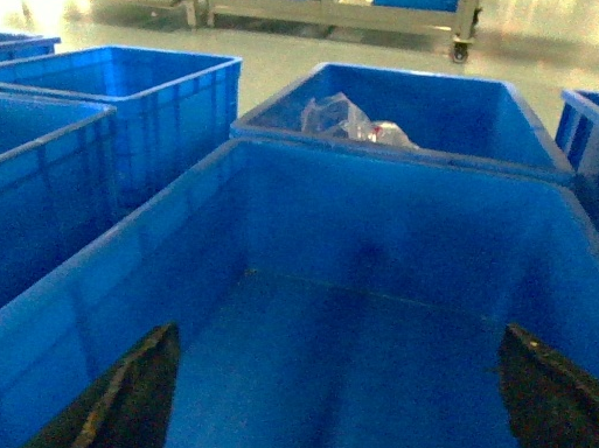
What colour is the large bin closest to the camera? The large bin closest to the camera is blue.
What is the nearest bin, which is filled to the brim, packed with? The nearest bin isn't filled to the brim; it looks empty.
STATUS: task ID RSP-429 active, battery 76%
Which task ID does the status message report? RSP-429
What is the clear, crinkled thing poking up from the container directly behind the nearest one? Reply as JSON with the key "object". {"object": "plastic wrapping"}
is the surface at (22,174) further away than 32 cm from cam Yes
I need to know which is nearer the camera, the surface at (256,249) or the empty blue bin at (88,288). The empty blue bin at (88,288)
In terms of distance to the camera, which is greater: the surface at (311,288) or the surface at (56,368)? The surface at (311,288)
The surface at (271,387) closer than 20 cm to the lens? No
